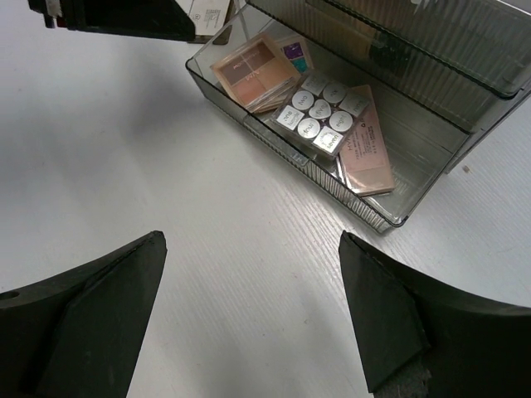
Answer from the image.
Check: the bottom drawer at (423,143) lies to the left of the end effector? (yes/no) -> No
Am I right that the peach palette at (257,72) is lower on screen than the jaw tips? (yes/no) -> No.
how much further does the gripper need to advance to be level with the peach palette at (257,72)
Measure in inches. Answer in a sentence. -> Along where the gripper points, the separation between its tips and the peach palette at (257,72) is 8.8 inches.
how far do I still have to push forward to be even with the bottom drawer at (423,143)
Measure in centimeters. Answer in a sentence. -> The gripper's remaining advance to be level with the bottom drawer at (423,143) is 15.5 centimeters.
